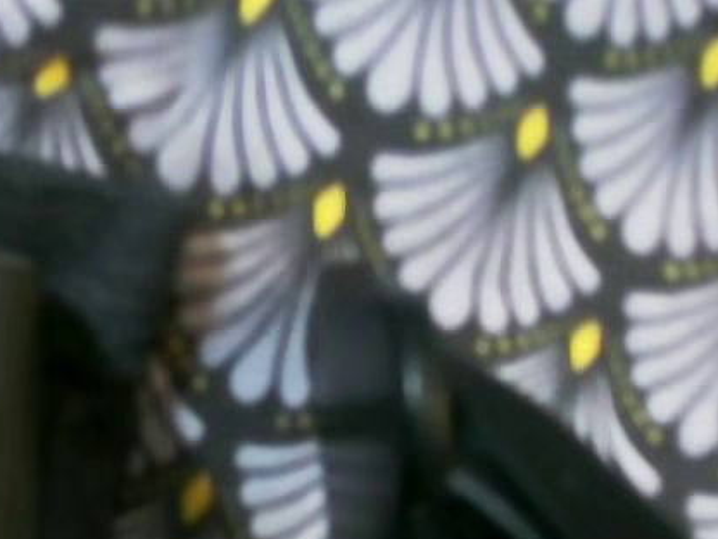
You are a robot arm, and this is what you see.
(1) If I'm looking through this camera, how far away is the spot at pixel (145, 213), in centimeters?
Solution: 11.3 centimeters
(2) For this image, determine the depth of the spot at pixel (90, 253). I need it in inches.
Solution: 4.4 inches
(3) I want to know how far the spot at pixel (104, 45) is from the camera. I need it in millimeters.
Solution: 115 millimeters
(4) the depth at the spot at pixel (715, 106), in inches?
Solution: 5.4 inches
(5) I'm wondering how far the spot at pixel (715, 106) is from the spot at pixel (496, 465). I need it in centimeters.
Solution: 7.4 centimeters
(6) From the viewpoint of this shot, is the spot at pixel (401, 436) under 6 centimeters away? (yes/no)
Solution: no
